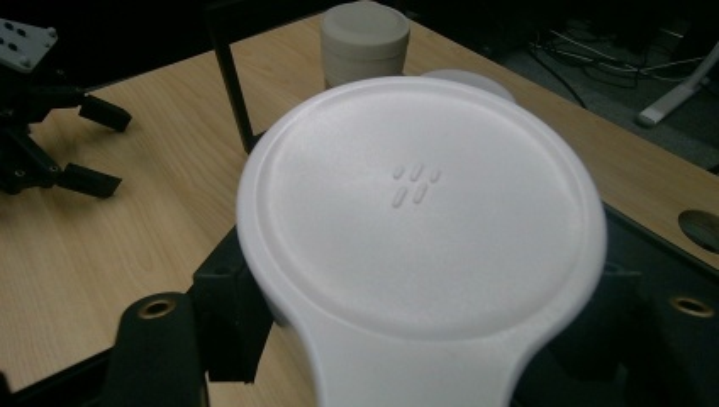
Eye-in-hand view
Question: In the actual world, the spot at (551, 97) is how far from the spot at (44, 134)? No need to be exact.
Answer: 57 centimeters.

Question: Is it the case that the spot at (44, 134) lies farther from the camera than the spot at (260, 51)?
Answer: No.

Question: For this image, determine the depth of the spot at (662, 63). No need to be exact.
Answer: 169 centimeters.

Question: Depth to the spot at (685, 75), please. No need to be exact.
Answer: 166 centimeters.

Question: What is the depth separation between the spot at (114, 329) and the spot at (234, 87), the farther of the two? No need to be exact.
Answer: 6 centimeters.

